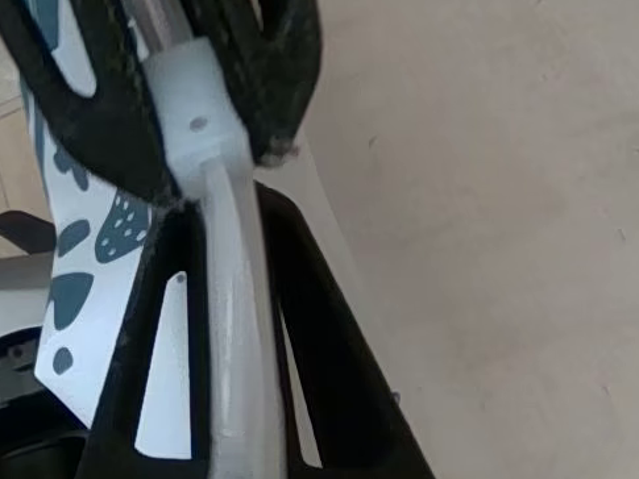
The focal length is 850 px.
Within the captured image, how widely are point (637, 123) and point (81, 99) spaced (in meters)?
0.164

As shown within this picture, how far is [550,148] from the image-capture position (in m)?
0.210

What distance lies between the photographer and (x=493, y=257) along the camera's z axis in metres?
0.203

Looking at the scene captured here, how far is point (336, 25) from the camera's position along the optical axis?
0.745ft

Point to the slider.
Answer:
(194, 104)

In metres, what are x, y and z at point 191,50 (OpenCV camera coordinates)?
(-0.011, -0.017, 0.075)

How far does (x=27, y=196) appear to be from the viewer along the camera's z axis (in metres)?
1.109

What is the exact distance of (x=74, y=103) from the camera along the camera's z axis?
0.074 metres

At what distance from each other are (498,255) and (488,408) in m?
0.034

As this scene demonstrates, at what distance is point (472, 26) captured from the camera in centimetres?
22.2

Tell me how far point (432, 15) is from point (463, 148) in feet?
0.123

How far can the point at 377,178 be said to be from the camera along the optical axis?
0.213 meters

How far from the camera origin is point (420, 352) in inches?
7.89

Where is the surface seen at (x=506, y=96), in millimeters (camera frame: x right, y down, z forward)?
(43, -34, 215)

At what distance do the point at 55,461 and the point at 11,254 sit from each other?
0.685ft
